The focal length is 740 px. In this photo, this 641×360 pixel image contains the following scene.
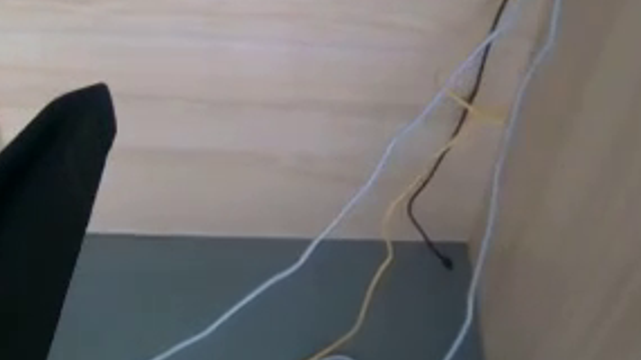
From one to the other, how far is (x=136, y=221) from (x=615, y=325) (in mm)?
808

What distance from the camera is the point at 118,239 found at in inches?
51.15

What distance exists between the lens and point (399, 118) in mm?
1093

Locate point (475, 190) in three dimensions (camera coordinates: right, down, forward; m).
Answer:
(0.251, 0.018, 1.194)

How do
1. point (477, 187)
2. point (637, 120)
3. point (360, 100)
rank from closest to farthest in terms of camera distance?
point (637, 120), point (360, 100), point (477, 187)

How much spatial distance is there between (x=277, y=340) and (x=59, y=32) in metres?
0.557

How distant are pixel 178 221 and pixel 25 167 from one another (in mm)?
1196

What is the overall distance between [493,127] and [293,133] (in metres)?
0.293

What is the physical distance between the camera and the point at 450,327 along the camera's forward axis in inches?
47.39

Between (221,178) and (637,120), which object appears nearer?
(637,120)

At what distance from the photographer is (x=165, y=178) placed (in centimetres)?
119.9

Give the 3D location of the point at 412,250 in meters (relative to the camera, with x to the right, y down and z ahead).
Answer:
(0.161, 0.121, 1.279)

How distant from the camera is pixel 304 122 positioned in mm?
1104

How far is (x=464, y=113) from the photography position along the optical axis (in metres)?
1.069

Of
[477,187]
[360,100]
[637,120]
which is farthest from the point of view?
[477,187]

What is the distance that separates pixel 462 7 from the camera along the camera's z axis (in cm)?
94.8

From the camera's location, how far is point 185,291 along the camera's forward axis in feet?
4.072

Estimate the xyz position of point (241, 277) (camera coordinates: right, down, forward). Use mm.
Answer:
(-123, 161, 1253)

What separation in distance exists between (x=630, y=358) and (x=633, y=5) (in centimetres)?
33.4

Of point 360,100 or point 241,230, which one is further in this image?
point 241,230

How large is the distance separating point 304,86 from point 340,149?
137mm

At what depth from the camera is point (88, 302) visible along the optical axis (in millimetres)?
1235

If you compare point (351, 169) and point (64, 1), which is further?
point (351, 169)
